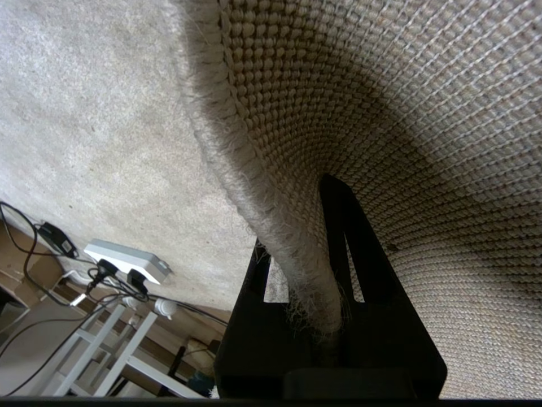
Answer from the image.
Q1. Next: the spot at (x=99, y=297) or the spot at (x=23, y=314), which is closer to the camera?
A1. The spot at (x=99, y=297).

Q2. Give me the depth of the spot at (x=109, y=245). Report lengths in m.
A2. The depth is 0.686 meters.

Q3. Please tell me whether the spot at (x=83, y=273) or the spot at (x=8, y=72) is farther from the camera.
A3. That would be the spot at (x=83, y=273).

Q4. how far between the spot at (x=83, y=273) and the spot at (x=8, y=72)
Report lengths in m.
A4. It comes to 0.919 meters.

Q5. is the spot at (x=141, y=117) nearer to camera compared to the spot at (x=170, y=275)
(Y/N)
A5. Y

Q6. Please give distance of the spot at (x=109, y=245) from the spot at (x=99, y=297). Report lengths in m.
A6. roughly 0.532 meters

